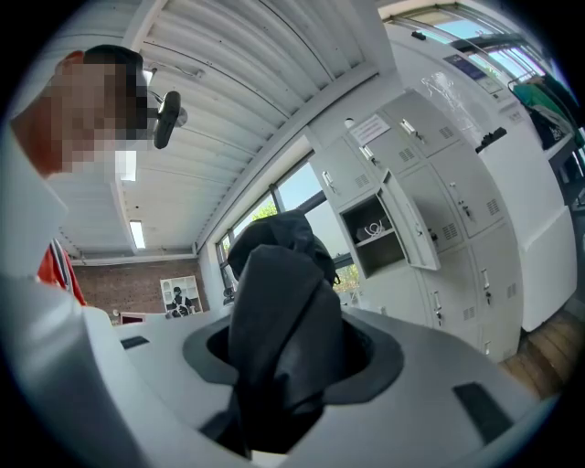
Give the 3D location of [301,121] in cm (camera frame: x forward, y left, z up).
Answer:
(135.2, -8.9, 133.0)

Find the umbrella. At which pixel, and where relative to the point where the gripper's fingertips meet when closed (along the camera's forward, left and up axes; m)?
(278,311), offset (-0.037, 0.001, 0.011)

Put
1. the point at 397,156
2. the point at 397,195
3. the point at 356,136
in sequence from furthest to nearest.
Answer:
1. the point at 356,136
2. the point at 397,156
3. the point at 397,195

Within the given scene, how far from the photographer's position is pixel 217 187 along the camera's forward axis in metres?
2.193

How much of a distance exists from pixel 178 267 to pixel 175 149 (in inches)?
136.05

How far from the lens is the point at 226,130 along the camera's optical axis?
4.484 feet

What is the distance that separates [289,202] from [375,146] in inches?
58.70

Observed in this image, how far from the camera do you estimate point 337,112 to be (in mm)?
1191

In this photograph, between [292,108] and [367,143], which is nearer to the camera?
[367,143]

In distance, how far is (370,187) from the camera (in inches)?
26.07

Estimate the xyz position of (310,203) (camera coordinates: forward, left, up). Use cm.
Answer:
(169.0, -20.9, 38.6)

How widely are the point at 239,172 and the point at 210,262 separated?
2532mm

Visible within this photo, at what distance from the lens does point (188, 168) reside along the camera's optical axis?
5.300ft

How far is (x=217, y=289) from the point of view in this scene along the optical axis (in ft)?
10.378

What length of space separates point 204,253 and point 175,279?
111.6 cm

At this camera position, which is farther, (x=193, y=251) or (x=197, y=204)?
(x=193, y=251)

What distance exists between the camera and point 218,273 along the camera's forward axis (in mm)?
3365

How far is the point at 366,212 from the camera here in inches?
38.19
